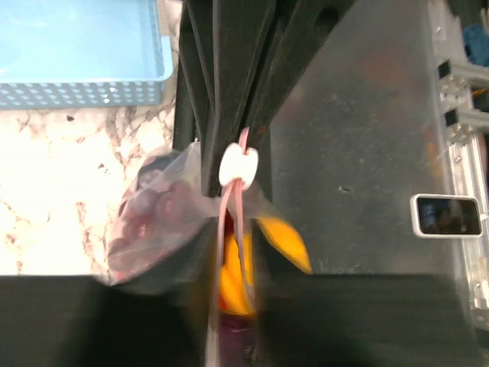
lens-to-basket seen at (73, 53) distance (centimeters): 42.6
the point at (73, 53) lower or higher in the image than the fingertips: higher
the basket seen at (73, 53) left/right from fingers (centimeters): 24.2 to the left
